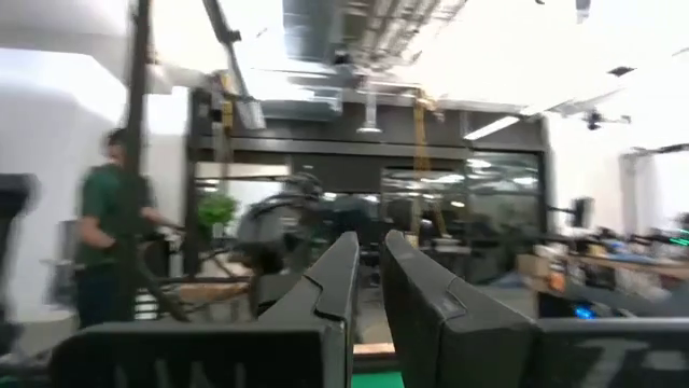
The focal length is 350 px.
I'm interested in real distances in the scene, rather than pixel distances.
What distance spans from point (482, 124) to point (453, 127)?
1.459 ft

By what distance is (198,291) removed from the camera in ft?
5.43

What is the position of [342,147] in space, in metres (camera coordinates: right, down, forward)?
(-0.001, -0.662, 5.015)

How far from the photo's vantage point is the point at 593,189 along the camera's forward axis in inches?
189.17

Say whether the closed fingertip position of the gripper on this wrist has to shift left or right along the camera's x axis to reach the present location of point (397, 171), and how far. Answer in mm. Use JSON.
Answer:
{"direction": "right", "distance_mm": 774}

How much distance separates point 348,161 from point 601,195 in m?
3.51

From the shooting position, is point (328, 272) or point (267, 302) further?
point (267, 302)

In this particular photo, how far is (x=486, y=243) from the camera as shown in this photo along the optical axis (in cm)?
497.2

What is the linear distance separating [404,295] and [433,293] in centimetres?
1.2

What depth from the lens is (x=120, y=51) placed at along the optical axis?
3284 millimetres

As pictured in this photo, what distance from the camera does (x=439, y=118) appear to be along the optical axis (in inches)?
204.79

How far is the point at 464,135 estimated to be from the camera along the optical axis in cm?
519.2

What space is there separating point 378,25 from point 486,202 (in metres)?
2.99

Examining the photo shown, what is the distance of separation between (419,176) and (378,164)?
61.3cm

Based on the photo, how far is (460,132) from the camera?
519.9cm

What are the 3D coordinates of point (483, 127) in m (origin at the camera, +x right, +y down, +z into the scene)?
(2.098, -0.980, 5.205)

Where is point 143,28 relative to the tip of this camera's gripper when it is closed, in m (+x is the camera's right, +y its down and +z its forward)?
(-0.449, -0.381, 0.655)

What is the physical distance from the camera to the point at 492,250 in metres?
4.96

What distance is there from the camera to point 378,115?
5.12m

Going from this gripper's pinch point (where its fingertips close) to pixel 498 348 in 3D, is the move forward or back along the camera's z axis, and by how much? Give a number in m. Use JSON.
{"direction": "back", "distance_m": 0.067}

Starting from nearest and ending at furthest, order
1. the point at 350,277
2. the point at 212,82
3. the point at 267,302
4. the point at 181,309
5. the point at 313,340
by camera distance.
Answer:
1. the point at 313,340
2. the point at 350,277
3. the point at 267,302
4. the point at 181,309
5. the point at 212,82

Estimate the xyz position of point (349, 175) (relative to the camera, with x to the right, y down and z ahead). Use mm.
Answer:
(90, -261, 4971)

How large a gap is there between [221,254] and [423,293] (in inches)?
78.35

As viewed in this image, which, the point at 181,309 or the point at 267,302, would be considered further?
the point at 181,309

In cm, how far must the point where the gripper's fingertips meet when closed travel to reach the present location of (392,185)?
493.6

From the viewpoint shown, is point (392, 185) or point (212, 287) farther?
point (392, 185)

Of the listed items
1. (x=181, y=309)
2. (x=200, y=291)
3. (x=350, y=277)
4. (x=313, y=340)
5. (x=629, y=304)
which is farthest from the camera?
(x=629, y=304)
